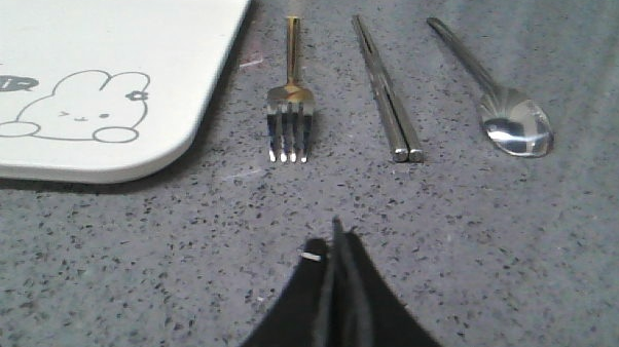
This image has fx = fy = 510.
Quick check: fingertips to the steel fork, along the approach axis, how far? about 14.9 cm
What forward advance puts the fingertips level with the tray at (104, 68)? about 19.4 cm
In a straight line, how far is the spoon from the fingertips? about 20.8 cm
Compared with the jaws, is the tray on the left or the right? left
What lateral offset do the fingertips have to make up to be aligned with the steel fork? left 2.3 cm
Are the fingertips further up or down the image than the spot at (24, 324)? up
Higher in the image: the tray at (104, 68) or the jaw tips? the tray at (104, 68)
